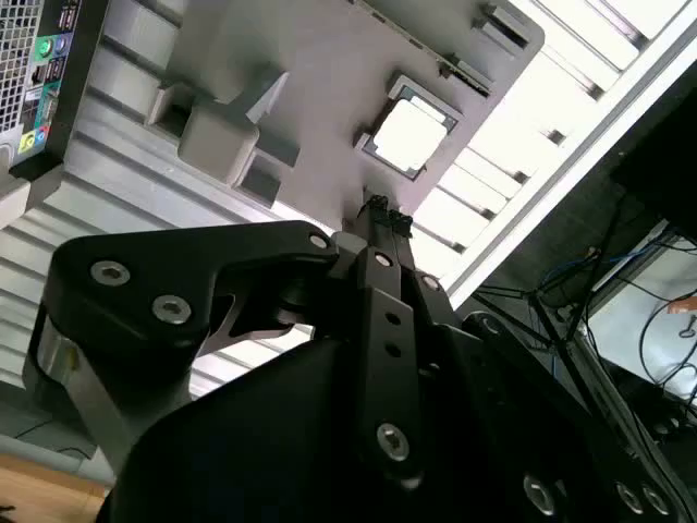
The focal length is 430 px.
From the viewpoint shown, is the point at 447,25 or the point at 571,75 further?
the point at 571,75

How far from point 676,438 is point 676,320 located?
0.747m

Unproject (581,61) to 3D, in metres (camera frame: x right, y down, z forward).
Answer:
(0.167, -0.141, 0.305)

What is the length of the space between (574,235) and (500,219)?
113.7 cm

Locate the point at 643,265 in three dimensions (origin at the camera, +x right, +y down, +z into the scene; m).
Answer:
(0.856, 0.017, 1.235)

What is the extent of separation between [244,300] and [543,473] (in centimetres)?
7.2

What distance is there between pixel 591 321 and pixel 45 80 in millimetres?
1477

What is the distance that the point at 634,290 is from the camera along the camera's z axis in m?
1.279

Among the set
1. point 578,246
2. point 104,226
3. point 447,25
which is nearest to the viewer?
point 447,25

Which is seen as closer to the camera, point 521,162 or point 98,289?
point 98,289

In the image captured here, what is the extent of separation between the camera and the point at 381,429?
66 millimetres

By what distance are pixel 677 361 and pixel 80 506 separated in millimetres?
1757

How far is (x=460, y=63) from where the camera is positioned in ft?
0.921

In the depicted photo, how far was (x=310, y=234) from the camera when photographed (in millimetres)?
120

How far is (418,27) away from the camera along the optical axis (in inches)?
11.41

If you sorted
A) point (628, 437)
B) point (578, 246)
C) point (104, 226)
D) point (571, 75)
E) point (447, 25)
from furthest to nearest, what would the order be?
point (578, 246), point (628, 437), point (104, 226), point (571, 75), point (447, 25)

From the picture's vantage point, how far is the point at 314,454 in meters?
0.063

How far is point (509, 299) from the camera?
137.9 centimetres

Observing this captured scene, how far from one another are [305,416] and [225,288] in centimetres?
3.9

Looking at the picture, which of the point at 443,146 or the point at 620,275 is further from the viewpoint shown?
the point at 620,275

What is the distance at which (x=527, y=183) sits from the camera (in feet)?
1.166

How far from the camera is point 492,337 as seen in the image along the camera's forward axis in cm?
11.3

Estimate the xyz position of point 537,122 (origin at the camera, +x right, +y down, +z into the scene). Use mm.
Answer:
(146, -105, 330)
